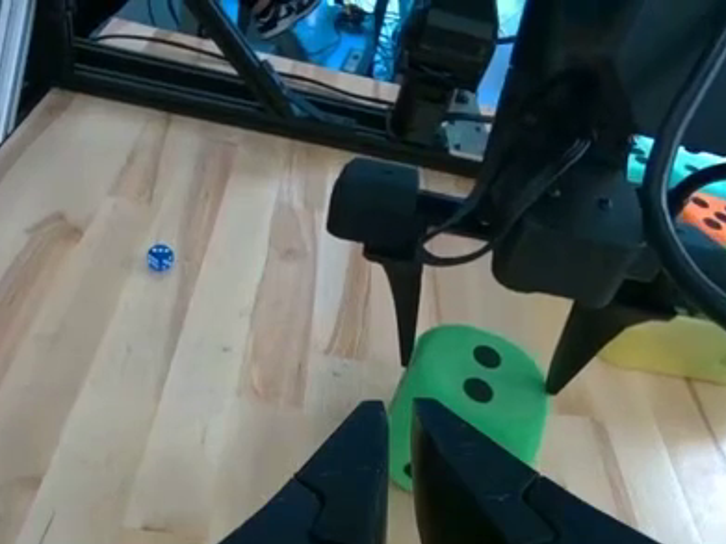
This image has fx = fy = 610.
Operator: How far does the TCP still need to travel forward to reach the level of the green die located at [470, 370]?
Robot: Approx. 20.7 cm
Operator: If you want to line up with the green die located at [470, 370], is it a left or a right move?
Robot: Right
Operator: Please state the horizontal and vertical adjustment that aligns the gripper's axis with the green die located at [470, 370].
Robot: Right 5.3 cm and down 8.1 cm
